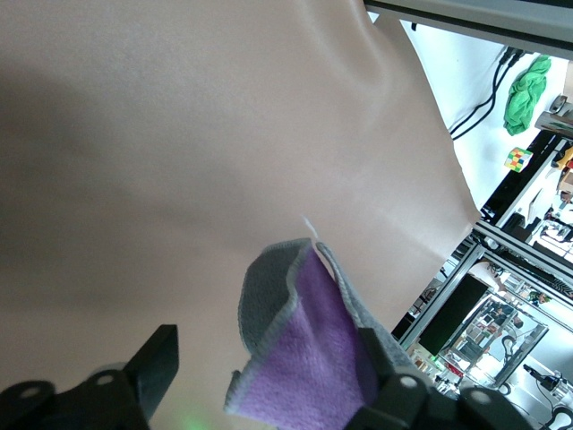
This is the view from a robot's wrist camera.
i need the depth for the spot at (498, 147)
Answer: Around 1047 millimetres.
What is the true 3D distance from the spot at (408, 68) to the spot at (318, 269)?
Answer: Around 470 millimetres.
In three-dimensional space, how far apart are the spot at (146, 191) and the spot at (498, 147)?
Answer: Around 1062 millimetres.
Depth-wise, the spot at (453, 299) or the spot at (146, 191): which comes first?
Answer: The spot at (146, 191).
